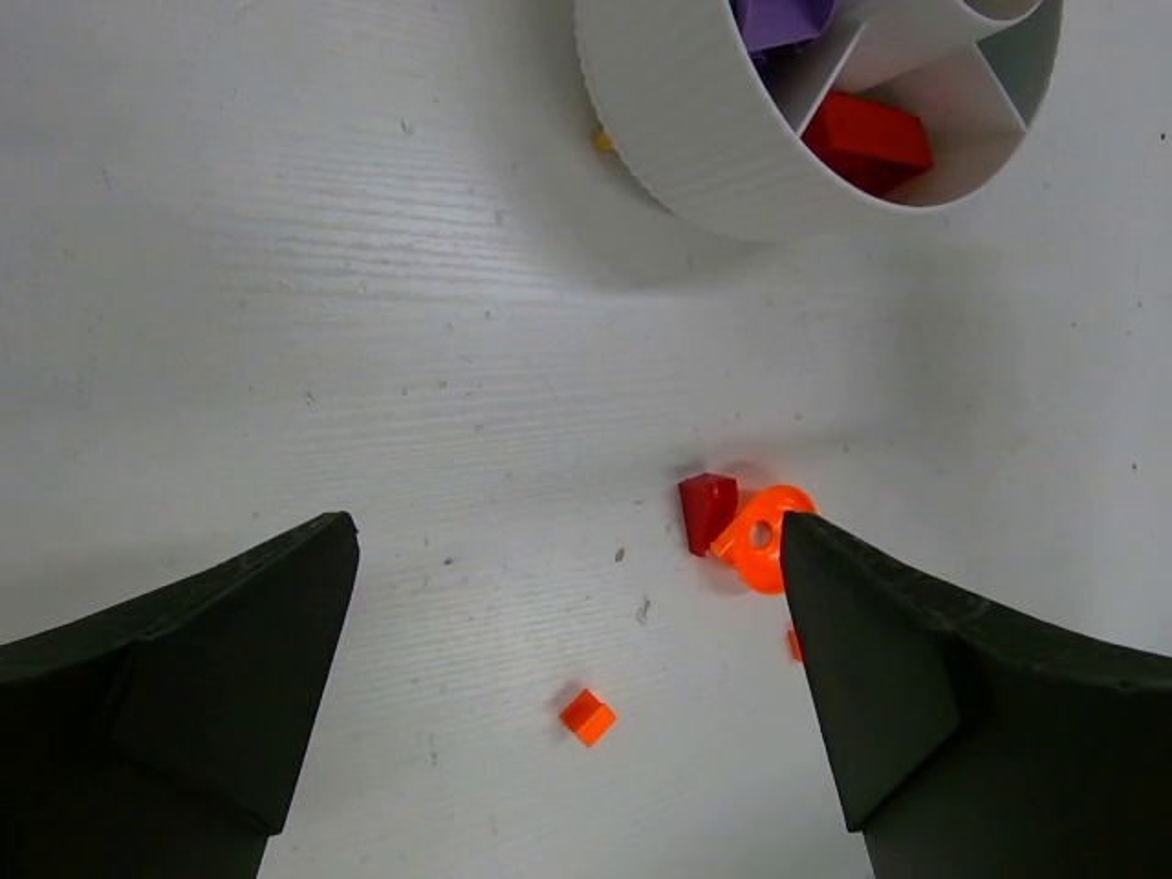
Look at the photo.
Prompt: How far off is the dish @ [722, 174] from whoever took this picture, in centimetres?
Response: 21.9 cm

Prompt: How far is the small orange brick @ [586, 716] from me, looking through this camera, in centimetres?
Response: 27.6 cm

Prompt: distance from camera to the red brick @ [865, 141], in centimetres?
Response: 22.4 cm

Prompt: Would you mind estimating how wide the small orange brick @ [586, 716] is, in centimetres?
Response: 1.8 cm

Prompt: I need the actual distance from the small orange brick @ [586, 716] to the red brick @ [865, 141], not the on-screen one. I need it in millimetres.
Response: 225 mm

